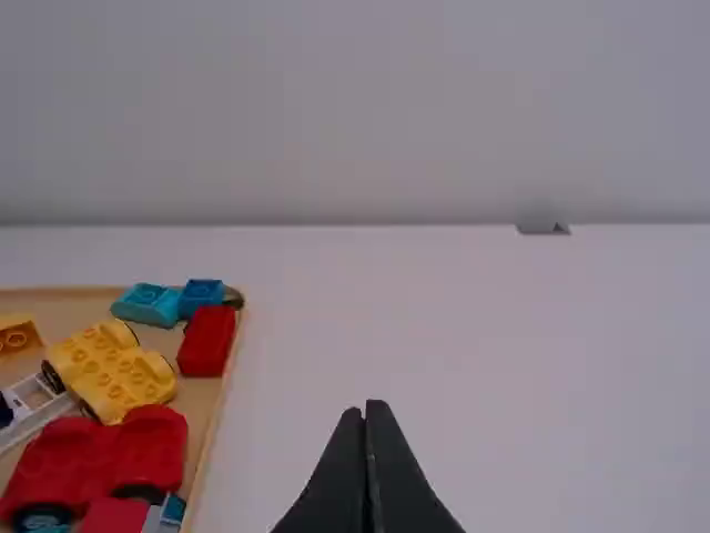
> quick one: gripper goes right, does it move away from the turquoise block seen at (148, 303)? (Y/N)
Y.
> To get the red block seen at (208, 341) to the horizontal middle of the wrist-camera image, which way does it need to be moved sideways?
Right.
